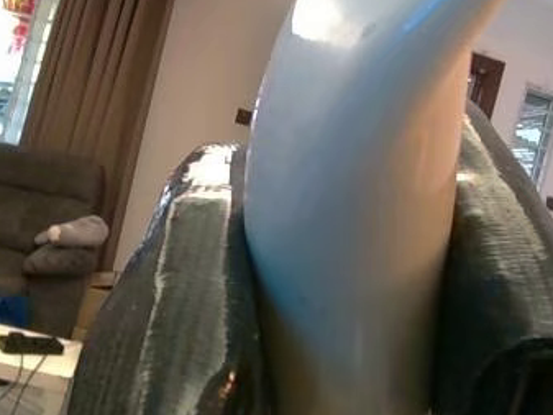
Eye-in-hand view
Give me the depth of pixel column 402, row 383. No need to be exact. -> Roughly 7 cm.
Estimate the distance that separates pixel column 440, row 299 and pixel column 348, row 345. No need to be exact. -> Straight line: 1 cm.
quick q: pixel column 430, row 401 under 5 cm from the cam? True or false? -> False.
